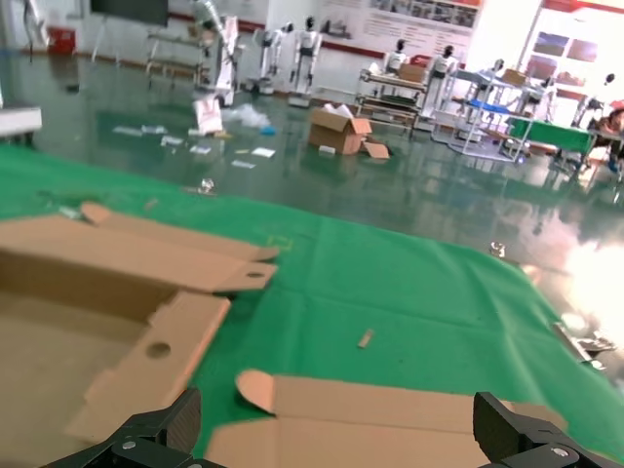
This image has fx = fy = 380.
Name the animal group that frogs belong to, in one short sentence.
Frogs are amphibians.

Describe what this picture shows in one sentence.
Open cardboard boxes lie on a green cloth in front of a gripper, with a shiny green floor, scattered litter, another cardboard box and a row of robots and tables in the background.

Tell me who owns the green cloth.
Can't tell from the photo.

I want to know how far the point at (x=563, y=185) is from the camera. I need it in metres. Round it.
4.7 m

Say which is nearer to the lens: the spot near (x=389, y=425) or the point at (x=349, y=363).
the spot near (x=389, y=425)

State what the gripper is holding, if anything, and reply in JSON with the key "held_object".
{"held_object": null}

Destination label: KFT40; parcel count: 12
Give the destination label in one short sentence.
The destination label is KFT40.

